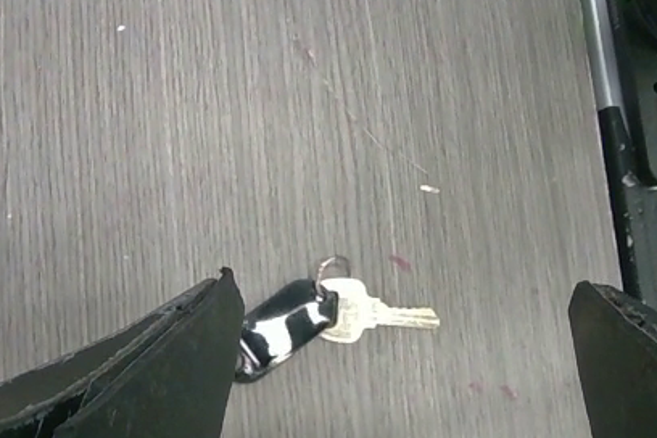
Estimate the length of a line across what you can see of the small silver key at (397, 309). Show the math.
True span ≈ 4.0 cm
Endpoints: (338, 309), (432, 309)
Span in the image = 432 − 338 = 94 px
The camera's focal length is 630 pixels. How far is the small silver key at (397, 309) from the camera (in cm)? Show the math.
Depth = focal length × true span / span in the image = 630 × 4.0 / 94 = 26.8 cm
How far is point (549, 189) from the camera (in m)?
0.300
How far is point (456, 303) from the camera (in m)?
0.272
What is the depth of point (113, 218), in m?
0.227
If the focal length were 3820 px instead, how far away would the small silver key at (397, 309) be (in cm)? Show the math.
Depth = focal length × true span / span in the image = 3820 × 4.0 / 94 = 162.6 cm
